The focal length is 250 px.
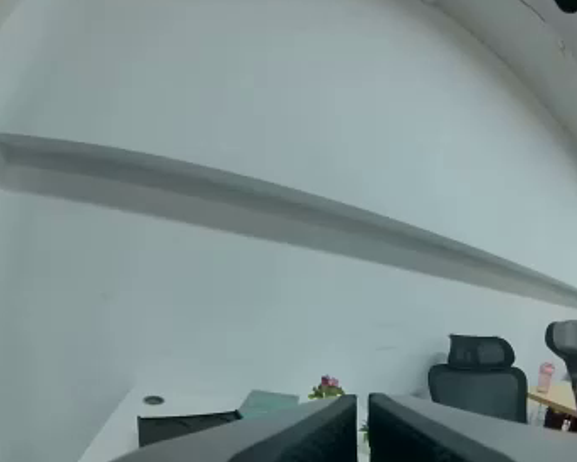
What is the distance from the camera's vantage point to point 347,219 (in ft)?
3.29

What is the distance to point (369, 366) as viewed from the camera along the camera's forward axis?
925 millimetres

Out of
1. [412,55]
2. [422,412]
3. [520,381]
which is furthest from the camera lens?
[412,55]

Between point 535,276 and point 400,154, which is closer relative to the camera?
point 400,154

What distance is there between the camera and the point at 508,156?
1.21m

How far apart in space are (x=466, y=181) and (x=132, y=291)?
4.757 feet

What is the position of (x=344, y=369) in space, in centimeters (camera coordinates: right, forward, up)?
(20.1, 90.0, -55.0)

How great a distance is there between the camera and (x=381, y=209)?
88.5 centimetres

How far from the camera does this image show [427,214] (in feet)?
3.08

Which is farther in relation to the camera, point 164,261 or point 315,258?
point 315,258

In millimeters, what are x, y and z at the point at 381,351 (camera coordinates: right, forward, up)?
(377, 948, -510)

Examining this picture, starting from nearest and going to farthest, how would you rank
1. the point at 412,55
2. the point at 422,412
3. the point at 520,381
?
the point at 422,412, the point at 520,381, the point at 412,55

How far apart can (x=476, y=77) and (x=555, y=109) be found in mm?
1422

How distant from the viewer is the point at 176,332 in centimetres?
80.5

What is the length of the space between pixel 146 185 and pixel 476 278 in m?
1.59

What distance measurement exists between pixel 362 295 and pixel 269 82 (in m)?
0.87

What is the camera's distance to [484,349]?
84.3 centimetres

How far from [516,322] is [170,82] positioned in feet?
7.34

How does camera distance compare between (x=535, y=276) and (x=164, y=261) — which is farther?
(x=535, y=276)

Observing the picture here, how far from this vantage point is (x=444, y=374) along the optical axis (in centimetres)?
80.9

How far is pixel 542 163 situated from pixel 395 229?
163.8cm

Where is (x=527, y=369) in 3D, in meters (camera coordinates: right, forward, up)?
(1.737, 1.173, -1.017)

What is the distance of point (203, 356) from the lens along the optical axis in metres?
0.81
